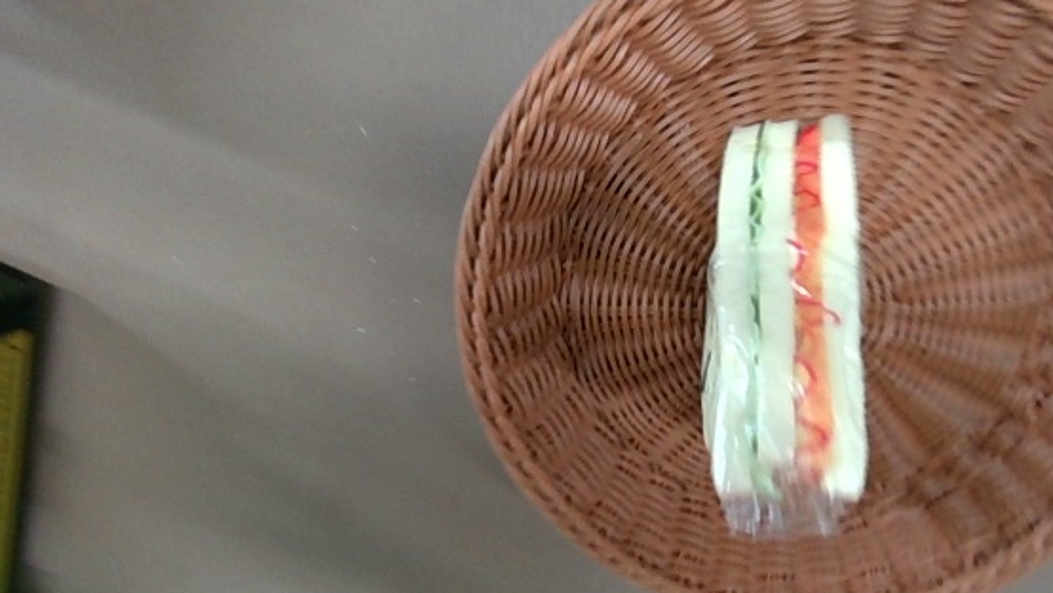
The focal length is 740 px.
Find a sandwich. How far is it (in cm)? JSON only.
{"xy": [785, 335], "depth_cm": 25.5}
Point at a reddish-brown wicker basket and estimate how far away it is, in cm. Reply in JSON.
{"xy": [571, 287], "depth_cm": 34.9}
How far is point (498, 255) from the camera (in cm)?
30.9
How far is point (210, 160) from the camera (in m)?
0.362
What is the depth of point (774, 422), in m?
0.244
